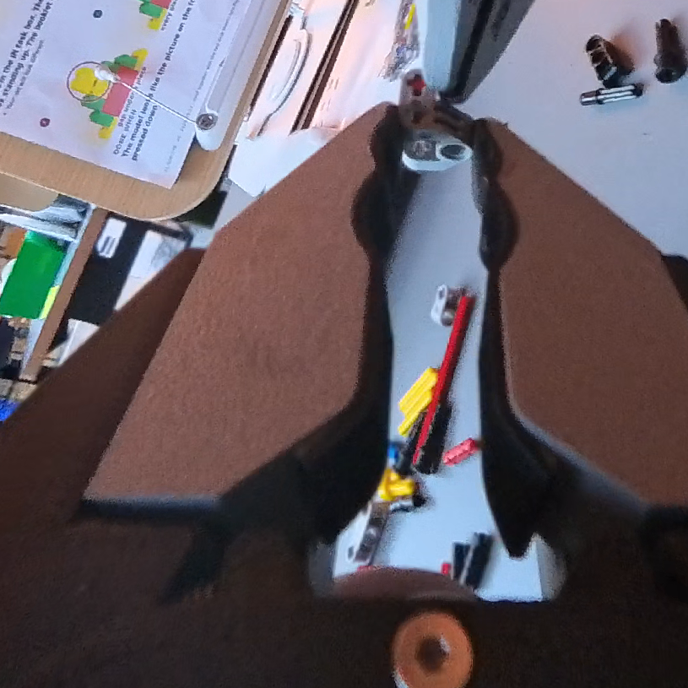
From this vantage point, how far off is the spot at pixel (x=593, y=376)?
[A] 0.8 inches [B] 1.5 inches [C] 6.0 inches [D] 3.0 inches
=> [D]
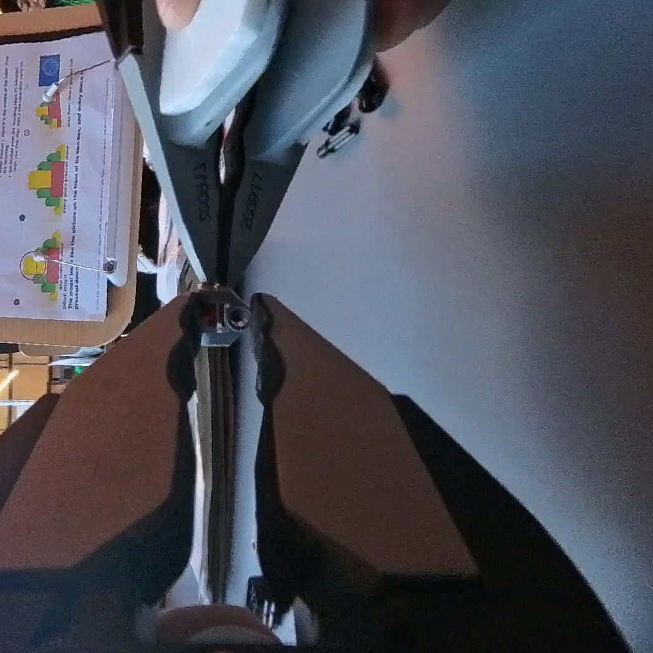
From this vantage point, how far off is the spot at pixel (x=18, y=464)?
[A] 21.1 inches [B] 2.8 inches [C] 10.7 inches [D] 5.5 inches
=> [B]
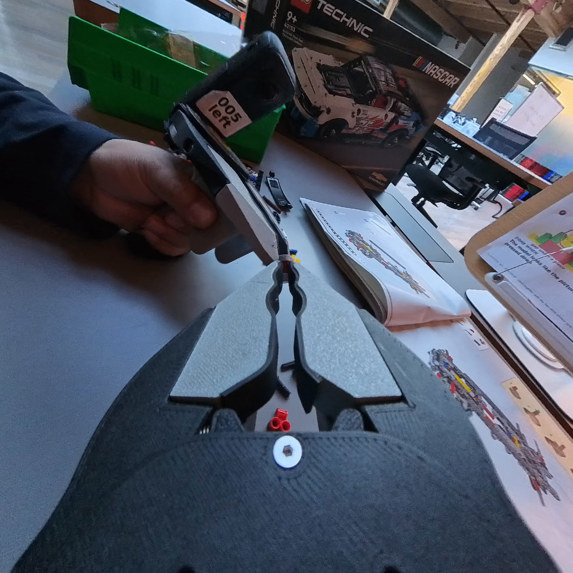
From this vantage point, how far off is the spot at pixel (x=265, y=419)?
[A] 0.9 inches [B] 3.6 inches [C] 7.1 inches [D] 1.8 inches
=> [C]
